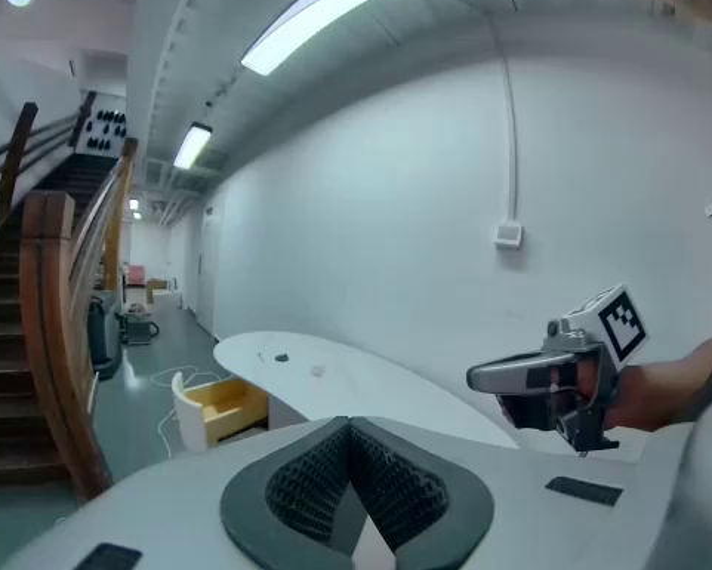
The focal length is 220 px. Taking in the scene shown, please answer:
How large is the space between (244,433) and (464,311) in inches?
36.78

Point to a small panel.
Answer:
(101, 126)

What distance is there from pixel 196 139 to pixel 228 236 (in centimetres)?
108.1

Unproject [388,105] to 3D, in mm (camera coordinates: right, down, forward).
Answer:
(187, -996, 1083)

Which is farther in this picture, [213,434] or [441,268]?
[441,268]

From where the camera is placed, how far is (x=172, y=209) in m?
4.254

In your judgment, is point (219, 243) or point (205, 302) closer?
point (219, 243)

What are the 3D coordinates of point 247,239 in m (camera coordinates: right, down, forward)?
(-1.022, -0.454, 2.000)

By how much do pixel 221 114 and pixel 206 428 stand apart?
108.30 inches

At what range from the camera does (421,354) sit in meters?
0.899

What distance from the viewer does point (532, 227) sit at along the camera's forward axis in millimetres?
672

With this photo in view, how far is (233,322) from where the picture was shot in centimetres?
215.5

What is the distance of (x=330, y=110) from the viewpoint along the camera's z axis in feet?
4.553

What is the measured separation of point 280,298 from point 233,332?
102.5cm

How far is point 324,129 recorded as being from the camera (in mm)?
1403

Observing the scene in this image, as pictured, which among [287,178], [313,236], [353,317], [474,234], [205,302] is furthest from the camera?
[205,302]

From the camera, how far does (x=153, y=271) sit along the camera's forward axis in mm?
4566

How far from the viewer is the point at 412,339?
0.933 metres
